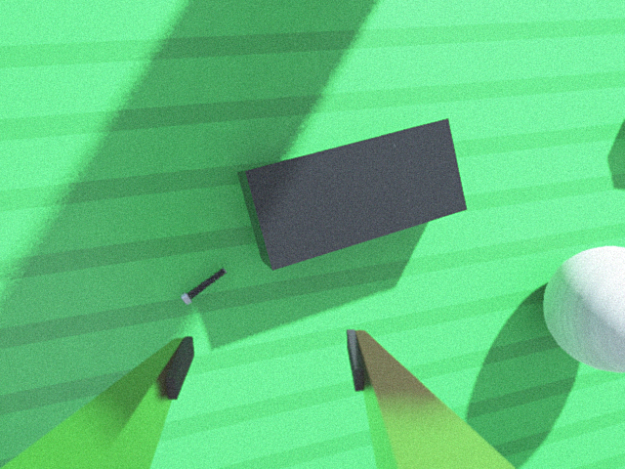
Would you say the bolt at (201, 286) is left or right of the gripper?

left

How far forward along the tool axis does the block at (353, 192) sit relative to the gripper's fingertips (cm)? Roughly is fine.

10 centimeters

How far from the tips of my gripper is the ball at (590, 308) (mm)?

176 millimeters

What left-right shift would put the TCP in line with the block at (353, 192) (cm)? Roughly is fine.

right: 3 centimeters

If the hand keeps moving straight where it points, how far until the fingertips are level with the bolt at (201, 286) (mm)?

96 millimeters

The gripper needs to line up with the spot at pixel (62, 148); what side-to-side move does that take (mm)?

left: 92 millimeters

